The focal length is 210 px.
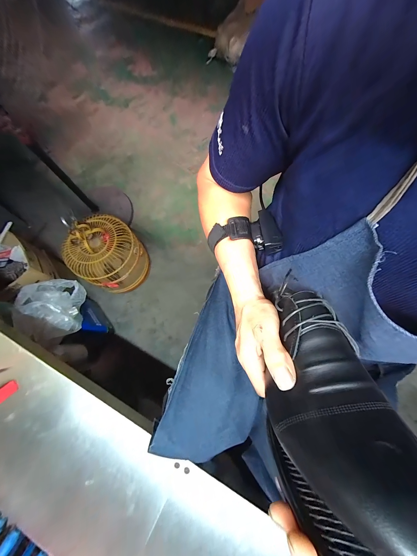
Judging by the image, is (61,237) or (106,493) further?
(61,237)

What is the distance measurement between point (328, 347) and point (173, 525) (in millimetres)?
444

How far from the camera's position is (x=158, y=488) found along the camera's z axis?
38.9cm

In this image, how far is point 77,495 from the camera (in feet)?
1.258

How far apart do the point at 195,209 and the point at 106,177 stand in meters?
0.741

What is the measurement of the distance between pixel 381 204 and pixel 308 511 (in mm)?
237

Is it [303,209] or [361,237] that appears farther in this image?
[303,209]

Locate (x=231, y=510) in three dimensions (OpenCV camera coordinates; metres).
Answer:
(0.040, 0.409, 0.375)

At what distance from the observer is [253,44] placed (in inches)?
6.65

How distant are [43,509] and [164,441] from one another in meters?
0.256

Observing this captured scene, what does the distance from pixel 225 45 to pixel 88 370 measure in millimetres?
2857

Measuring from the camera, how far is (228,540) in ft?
1.203

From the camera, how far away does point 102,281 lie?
3.416ft

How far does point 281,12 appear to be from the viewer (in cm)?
14.4

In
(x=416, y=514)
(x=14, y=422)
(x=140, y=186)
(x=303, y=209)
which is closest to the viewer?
(x=416, y=514)

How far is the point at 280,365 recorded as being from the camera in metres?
0.202

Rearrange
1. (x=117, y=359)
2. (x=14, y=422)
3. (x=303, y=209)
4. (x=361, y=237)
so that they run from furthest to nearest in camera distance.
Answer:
(x=117, y=359) → (x=14, y=422) → (x=303, y=209) → (x=361, y=237)

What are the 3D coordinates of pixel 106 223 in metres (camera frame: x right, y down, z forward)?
(-0.492, -0.265, 1.033)

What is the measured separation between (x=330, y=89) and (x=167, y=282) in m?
1.169

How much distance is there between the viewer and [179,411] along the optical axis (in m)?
0.375

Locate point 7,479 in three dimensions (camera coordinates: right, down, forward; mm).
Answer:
(-363, 363, 385)

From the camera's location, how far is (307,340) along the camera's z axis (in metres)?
0.209

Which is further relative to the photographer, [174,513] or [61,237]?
[61,237]
